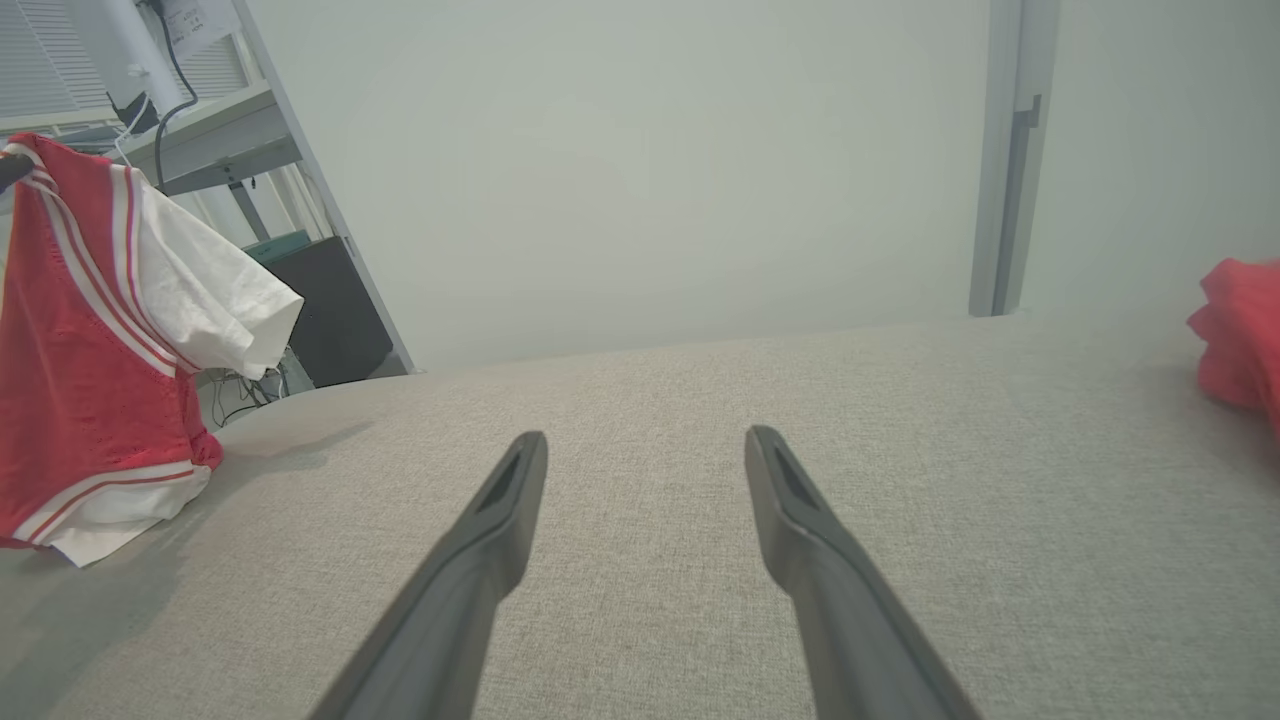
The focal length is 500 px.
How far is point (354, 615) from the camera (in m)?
0.252
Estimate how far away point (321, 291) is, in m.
1.609
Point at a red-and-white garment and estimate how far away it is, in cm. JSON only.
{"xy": [140, 303], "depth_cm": 33.3}
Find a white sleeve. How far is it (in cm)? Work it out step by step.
Position in the image: (220, 303)
Edge pixels: (164, 335), (230, 243)
Size in the image = √((230 − 164)² + (335 − 243)²) = 113 px
Physical size ≈ 7.9 cm
Depth = focal length × physical size ÷ size in the image = 500 × 7.9 ÷ 113 = 35.0 cm
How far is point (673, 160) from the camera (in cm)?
66.0
